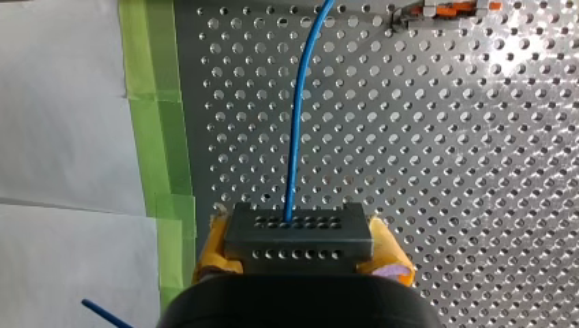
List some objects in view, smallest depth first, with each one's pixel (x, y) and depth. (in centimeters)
green tape: [148, 26]; 36.2 cm
white paper sheet: [67, 140]; 40.4 cm
white paper sheet: [51, 260]; 45.7 cm

